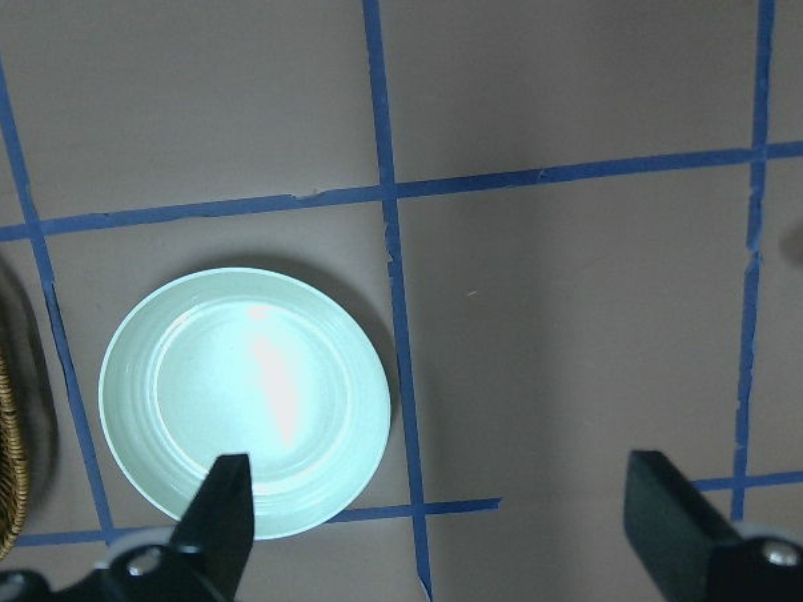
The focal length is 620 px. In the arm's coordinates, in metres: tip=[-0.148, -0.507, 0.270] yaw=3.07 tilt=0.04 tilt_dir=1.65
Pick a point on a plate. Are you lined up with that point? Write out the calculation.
Plate: at (236, 360)
Going straight down, the gripper lands at: (416, 279)
Gap right in the picture ≈ -0.125 m
Gap up in the picture ≈ -0.055 m
Picture right, in the arm's axes = (cos(yaw), sin(yaw)) = (cos(3.07), sin(3.07)) = (-0.997, 0.072)
Picture up, in the arm's axes = (-sin(yaw), cos(yaw)) = (-0.072, -0.997)
Move = gap right × picture right + gap up × picture up = -0.125 × (-0.997, 0.072) + (-0.055) × (-0.072, -0.997) = (0.129, 0.046) m
Goal = tip + move = (-0.148, -0.507) + (0.129, 0.046) = (-0.019, -0.461) m
Length of the move = √(0.129² + 0.046²) = 0.137 m
Lined up (within 0.02 m)? 0.137 ≥ 0.02, so no
